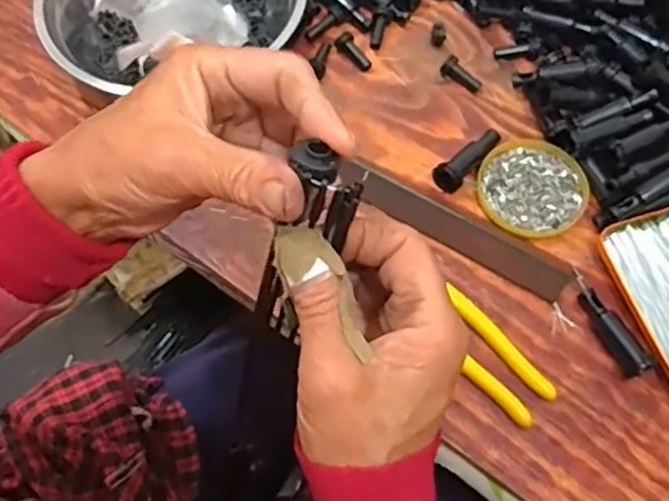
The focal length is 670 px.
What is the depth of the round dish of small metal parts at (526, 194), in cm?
52.9
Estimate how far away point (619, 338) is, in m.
0.458
